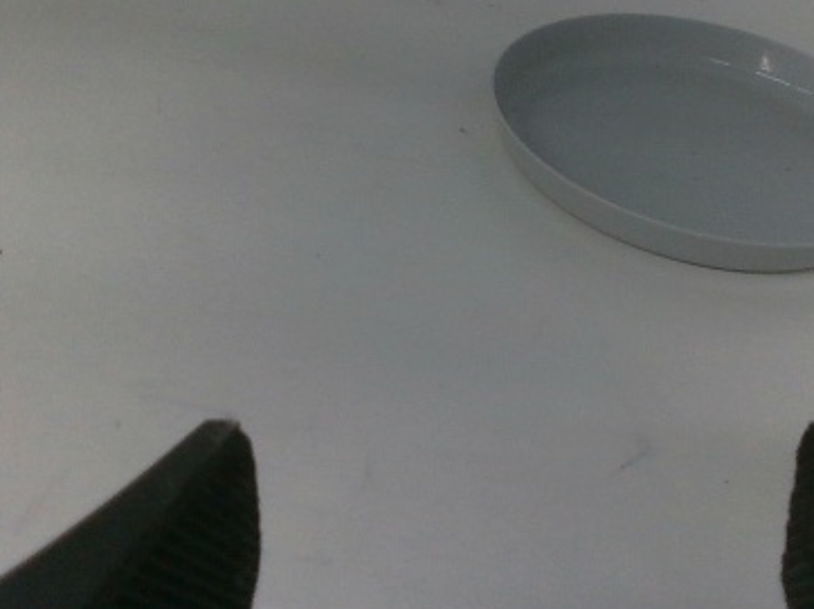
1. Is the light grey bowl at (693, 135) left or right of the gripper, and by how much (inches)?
To line the gripper up with the light grey bowl at (693, 135), it needs to move 3.6 inches right.
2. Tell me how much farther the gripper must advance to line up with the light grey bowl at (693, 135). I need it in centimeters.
Depth-wise, along the approach, the light grey bowl at (693, 135) lies in front of the fingers by 34.0 centimeters.
